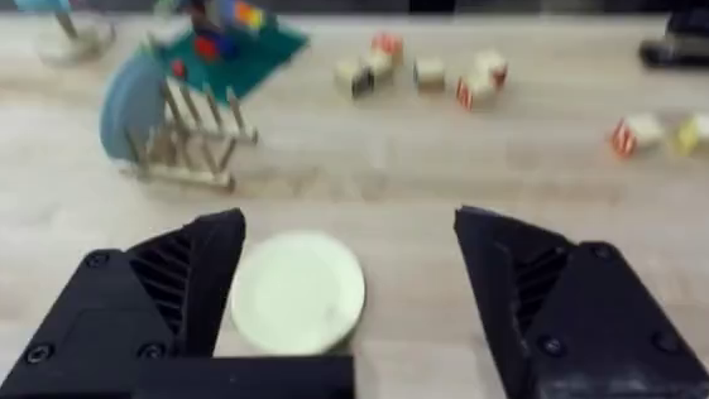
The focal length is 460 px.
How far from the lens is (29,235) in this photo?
44.8 cm

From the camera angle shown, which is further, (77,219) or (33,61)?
(33,61)

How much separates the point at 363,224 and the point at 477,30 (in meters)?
0.341

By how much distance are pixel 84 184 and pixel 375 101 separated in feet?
1.088

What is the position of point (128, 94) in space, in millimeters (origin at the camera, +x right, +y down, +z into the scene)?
(-205, -96, 413)

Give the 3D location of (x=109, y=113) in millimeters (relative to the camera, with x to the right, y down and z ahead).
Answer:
(-218, -77, 404)

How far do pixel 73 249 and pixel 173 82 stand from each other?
0.781ft

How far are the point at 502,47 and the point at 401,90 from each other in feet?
0.510

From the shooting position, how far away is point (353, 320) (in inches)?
15.07

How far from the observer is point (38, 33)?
64.6 centimetres

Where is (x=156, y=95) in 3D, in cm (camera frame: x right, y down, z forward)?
(-19.6, -10.3, 45.1)

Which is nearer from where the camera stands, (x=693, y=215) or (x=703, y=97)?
(x=693, y=215)

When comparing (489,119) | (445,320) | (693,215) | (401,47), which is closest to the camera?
(445,320)

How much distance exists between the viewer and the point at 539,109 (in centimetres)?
52.6

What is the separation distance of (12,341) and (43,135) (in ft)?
0.813

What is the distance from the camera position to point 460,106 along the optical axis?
0.531 m

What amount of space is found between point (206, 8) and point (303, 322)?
397mm

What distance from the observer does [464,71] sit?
0.569 metres

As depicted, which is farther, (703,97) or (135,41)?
(135,41)

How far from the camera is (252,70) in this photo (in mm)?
576

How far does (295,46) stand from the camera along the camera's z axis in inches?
23.77

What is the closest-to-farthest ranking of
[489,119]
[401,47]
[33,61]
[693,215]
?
1. [693,215]
2. [489,119]
3. [401,47]
4. [33,61]

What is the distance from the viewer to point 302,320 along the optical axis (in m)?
0.386
